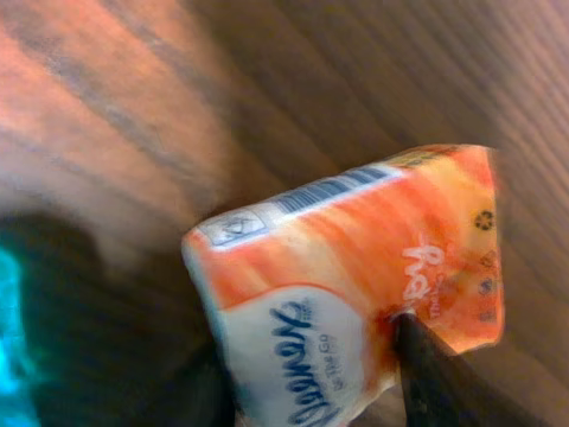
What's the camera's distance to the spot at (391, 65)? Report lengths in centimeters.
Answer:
Somewhere near 10.5 centimeters.
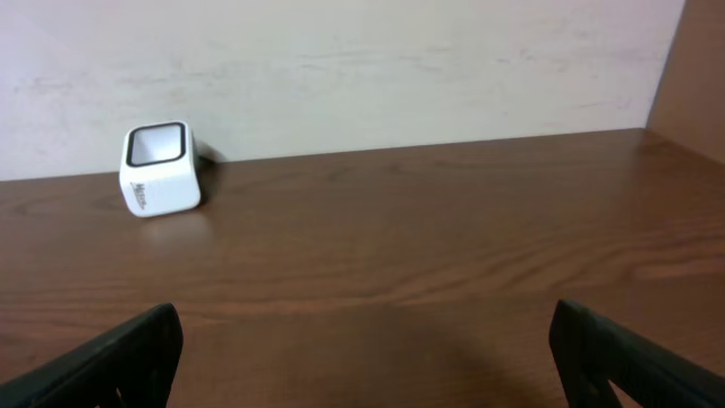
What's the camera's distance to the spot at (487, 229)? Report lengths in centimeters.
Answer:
Somewhere near 39.9 centimeters.
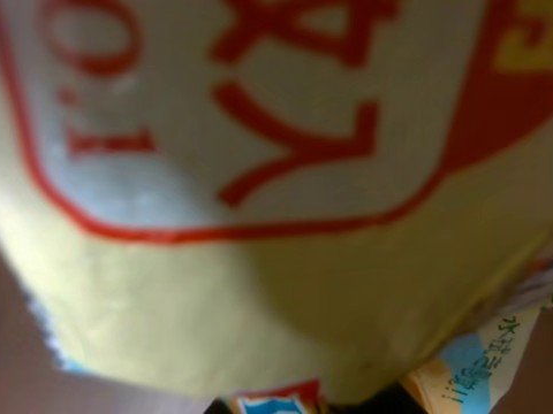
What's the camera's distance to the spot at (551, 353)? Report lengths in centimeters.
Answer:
Somewhere near 27.6 centimeters.
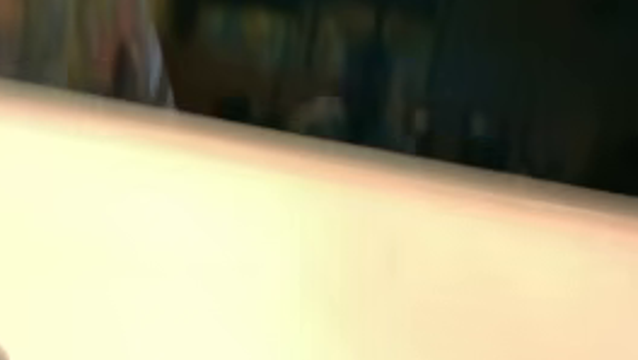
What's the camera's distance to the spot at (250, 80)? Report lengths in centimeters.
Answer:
Somewhere near 69.4 centimeters.
